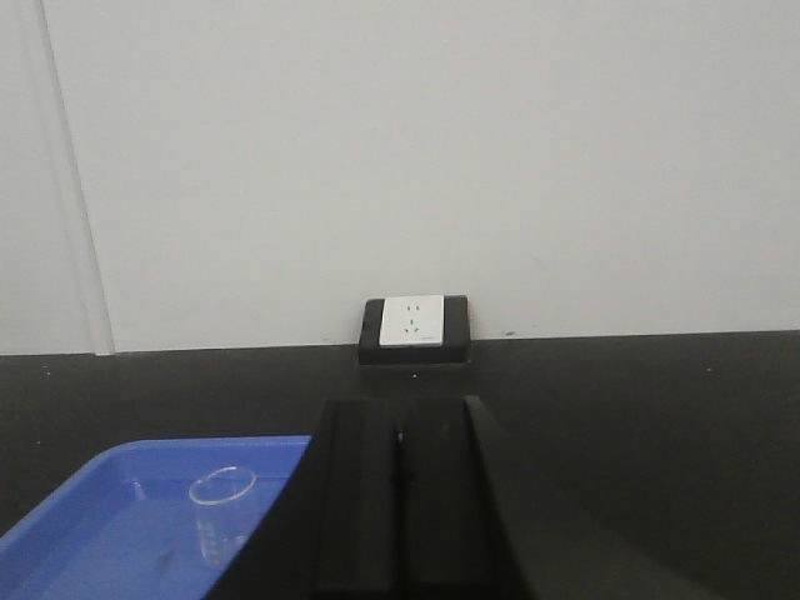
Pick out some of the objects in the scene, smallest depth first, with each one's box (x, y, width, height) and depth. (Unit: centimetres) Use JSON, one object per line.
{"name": "clear plastic cup", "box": [189, 466, 71, 102], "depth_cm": 43.5}
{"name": "blue tray", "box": [0, 436, 309, 164], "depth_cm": 51.7}
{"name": "black power strip", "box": [358, 295, 112, 70], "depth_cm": 80.9}

